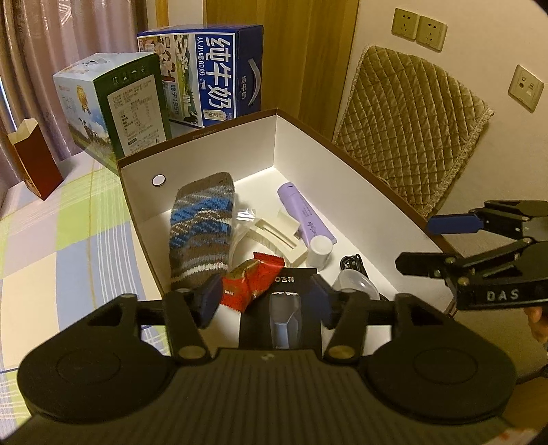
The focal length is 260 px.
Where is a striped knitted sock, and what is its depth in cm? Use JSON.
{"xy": [200, 230], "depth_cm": 26.7}
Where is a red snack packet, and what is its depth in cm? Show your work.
Pixel: (253, 275)
Edges: (238, 266), (263, 292)
Apparent span = √((263 − 238)² + (292 − 266)²) = 36 px
Real span ≈ 3.4 cm
Distance = focal length × real span / apparent span = 260 × 3.4 / 36 = 24.6 cm
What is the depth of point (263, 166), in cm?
42.7
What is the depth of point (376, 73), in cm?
60.4
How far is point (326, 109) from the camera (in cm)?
83.0
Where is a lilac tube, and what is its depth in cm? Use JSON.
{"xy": [295, 204], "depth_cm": 35.6}
